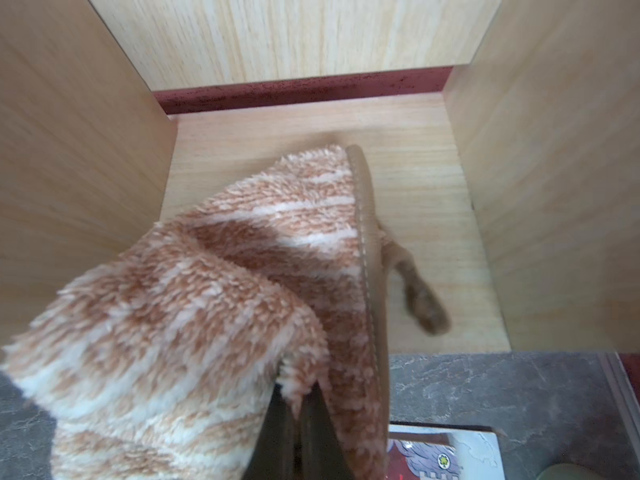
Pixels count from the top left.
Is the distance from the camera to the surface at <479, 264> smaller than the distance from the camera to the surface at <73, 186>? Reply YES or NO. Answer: NO
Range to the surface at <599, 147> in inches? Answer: 3.4 inches
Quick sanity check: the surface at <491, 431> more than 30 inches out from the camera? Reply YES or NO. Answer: NO
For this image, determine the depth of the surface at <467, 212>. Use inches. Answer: 6.1 inches
